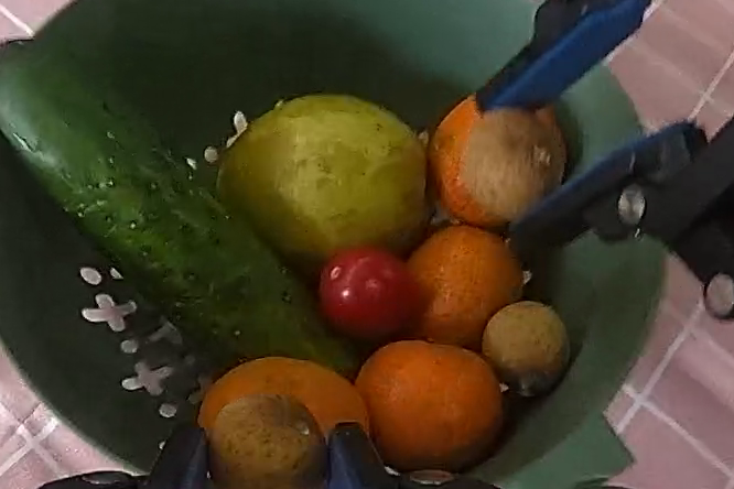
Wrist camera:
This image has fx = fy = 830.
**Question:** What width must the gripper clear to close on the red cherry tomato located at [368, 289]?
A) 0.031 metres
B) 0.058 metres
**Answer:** A) 0.031 metres

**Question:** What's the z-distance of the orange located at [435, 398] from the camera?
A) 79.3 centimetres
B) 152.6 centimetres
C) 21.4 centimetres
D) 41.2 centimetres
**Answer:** C) 21.4 centimetres

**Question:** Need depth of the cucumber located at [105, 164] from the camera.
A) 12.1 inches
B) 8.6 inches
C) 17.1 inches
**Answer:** B) 8.6 inches

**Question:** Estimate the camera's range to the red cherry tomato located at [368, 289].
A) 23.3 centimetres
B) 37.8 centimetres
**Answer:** A) 23.3 centimetres

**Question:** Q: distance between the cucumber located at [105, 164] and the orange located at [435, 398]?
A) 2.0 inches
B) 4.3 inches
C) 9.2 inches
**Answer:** B) 4.3 inches

